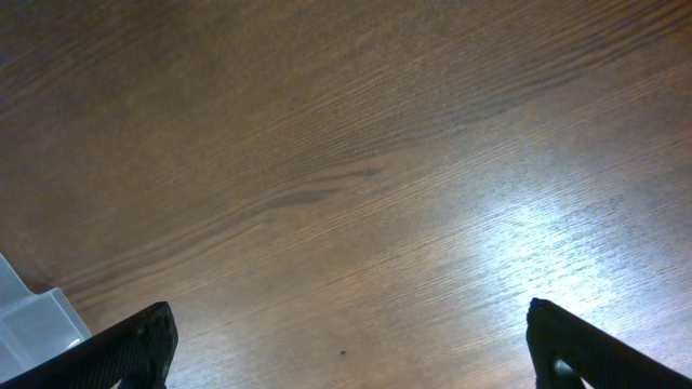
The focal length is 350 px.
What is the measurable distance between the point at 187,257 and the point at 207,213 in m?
0.047

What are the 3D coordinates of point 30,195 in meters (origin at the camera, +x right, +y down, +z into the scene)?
(-0.270, 0.002, 0.300)

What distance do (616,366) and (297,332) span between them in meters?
0.295

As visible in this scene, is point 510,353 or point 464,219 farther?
point 510,353

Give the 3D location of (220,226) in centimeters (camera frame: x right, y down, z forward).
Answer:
(-10.5, 2.9, 30.0)

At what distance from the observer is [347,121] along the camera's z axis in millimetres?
274

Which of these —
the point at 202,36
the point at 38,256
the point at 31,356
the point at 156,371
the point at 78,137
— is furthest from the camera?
the point at 31,356

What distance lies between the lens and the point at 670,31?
0.248 metres

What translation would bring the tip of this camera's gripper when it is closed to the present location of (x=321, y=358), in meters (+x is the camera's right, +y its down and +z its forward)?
(-0.020, 0.121, 0.236)

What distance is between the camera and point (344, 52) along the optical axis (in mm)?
261

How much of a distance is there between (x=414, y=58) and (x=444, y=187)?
10.2 cm

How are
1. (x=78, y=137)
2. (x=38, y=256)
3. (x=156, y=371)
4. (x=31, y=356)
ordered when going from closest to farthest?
(x=156, y=371) → (x=78, y=137) → (x=38, y=256) → (x=31, y=356)

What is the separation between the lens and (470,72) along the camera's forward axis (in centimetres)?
26.1

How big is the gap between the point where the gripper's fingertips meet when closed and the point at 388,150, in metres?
0.199

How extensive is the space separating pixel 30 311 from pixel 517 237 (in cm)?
44.5

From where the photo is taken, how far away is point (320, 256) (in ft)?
0.996

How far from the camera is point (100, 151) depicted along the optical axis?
0.288m

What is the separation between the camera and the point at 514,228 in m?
0.290

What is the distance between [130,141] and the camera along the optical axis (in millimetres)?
285

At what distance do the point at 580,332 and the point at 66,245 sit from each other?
38.2 cm

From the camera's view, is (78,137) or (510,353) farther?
(510,353)

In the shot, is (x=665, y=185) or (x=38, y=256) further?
(x=38, y=256)

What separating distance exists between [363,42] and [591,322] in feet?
1.019

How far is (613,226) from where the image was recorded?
28.6 cm

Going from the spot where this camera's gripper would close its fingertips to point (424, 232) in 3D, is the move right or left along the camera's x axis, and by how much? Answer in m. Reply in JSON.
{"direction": "right", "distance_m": 0.068}

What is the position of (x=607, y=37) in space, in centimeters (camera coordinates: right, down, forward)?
(19.1, -11.3, 25.1)

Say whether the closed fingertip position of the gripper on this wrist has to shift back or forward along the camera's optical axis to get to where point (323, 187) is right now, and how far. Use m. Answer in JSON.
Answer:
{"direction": "forward", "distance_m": 0.193}
